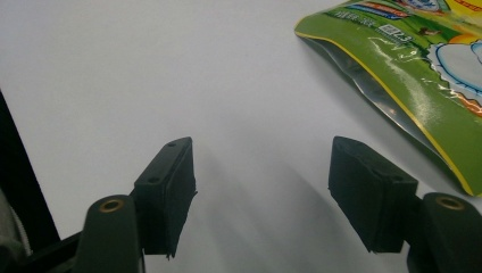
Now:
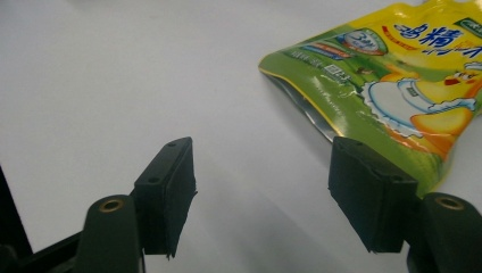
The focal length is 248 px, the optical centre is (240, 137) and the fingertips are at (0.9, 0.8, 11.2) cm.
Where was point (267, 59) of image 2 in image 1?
[305, 22]
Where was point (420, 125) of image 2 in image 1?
out of view
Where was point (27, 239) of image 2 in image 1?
[54, 223]
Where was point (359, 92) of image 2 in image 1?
[425, 55]
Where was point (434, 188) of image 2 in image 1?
out of view
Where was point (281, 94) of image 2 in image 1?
[321, 60]
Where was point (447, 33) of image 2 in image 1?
out of view
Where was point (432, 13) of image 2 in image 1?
out of view
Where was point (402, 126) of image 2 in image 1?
[480, 96]
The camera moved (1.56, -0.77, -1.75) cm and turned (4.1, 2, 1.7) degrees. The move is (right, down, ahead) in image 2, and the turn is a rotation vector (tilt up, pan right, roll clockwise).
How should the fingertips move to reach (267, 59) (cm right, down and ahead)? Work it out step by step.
Match in image 1: (305, 22)
Lens distortion: small
Corrected for the turn = (305, 22) rotated by (-4.1, -2, -1.7) degrees = (291, 42)
Shift in x = 291 - 267 = 24 px
Pixels from centre = 291 - 240 = 51 px
Depth = (focal length · move right - pixels from centre · move ahead) / shift = (248 · 1.56 - 51 · (-1.75)) / 24 = (386.88 - (-89.25)) / 24 = 476.13 / 24 = 19.8 cm
Right of the camera = (x - centre x) · depth / focal length = (267 - 240) · 19.8 / 248 = 2.2 cm
Down from the camera = (y - centre y) · depth / focal length = (59 - 137) · 19.8 / 248 = -6.2 cm
From the fingertips = (right, down, depth) - fingertips = (2.2, -6.2, 19.8) - (0.9, 0.8, 11.2) = (1.3, -7.0, 8.6) cm
Is that point where the fingertips would close? no
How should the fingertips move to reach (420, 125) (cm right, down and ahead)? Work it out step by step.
Match in image 1: out of view, so can't triangulate
Depth by eye ≈ 12.9 cm
Right of the camera = (x - centre x) · depth / focal length = (420 - 240) · 12.9 / 248 = 9.4 cm
Down from the camera = (y - centre y) · depth / focal length = (125 - 137) · 12.9 / 248 = -0.6 cm
From the fingertips = (right, down, depth) - fingertips = (9.4, -0.6, 12.9) - (0.9, 0.8, 11.2) = (8.5, -1.4, 1.7) cm
Is that point where the fingertips would close? no
